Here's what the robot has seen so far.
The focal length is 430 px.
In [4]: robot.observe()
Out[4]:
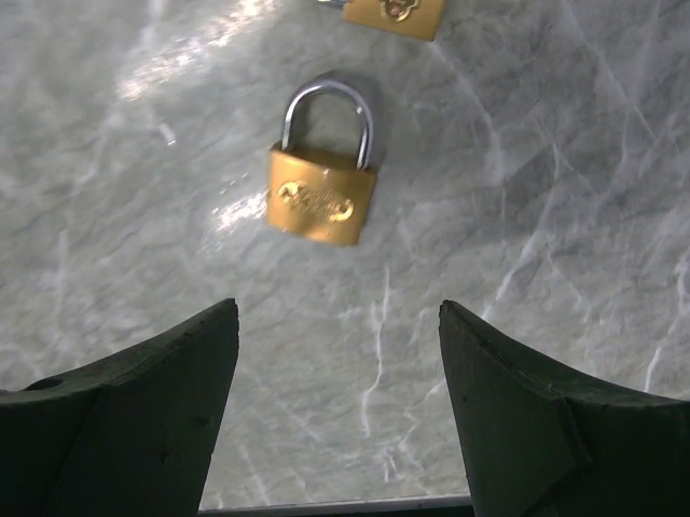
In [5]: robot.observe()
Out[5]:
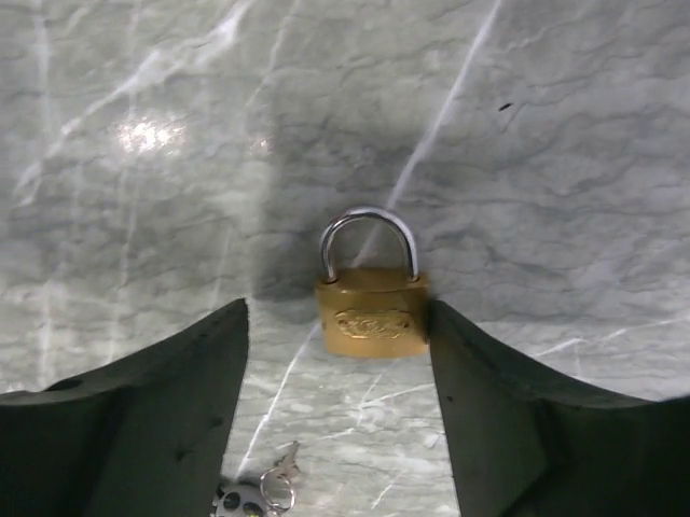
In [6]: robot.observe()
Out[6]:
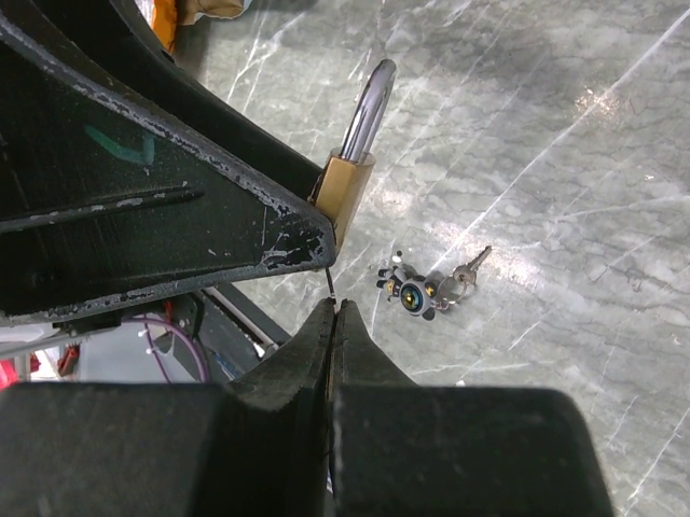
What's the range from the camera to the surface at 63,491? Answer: 2.9 centimeters
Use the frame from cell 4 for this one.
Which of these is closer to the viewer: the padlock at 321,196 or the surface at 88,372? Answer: the surface at 88,372
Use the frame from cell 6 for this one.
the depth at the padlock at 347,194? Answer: 10.7 centimeters
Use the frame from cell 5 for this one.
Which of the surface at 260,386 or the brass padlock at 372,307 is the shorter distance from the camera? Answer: the brass padlock at 372,307
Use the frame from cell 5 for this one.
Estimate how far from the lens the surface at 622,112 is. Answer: 10.6 centimeters
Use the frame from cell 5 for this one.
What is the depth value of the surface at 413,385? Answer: 17.5 centimeters
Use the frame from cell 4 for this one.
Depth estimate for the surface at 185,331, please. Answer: 11.1 centimeters
